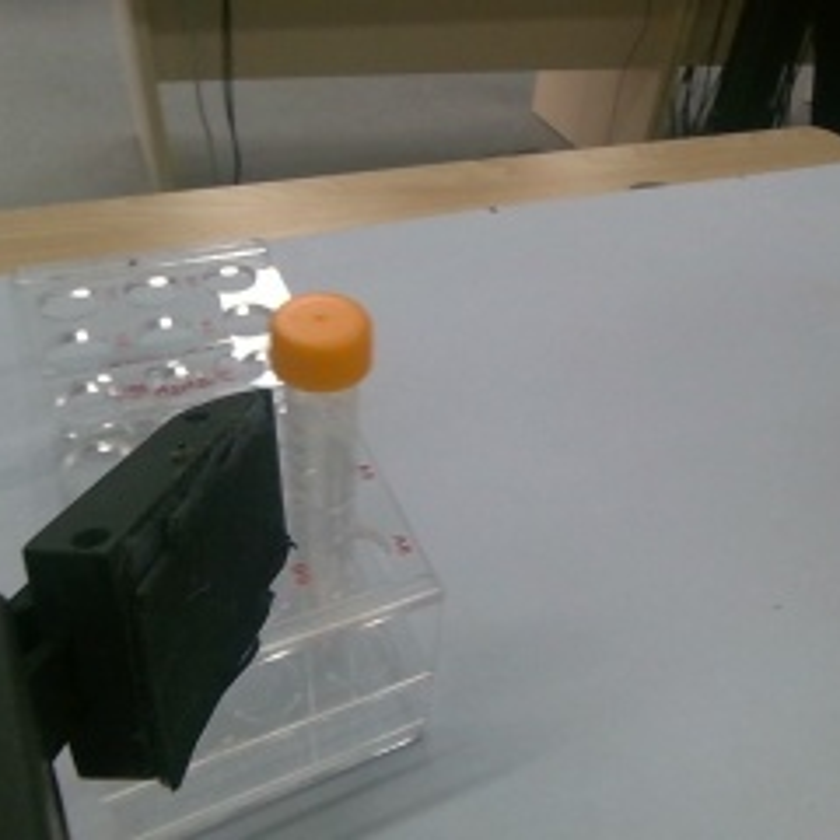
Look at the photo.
The true width of the orange cap is 19 mm.
The distance between the camera and the orange cap comes out to 154 mm.
